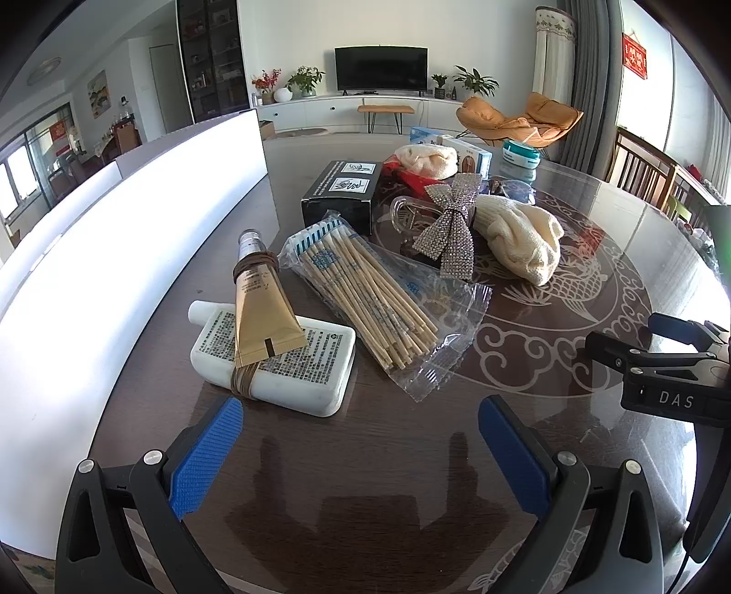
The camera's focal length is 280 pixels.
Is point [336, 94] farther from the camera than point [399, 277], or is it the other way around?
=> Point [336, 94].
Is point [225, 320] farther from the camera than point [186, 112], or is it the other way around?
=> Point [186, 112].
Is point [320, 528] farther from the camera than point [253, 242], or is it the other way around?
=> Point [253, 242].
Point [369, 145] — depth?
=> 42.8 cm.
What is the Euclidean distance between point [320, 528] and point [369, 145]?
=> 51.9 cm.
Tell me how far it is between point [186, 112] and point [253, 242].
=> 399.7 cm.
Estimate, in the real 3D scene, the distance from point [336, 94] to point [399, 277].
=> 304.8 cm.
